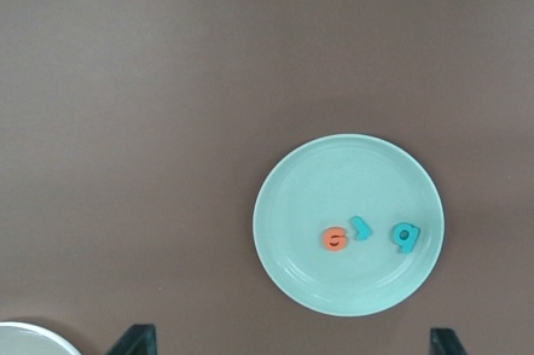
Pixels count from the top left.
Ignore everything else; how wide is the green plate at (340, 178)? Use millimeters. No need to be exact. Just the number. 200
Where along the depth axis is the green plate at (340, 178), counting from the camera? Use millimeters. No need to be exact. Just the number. 499
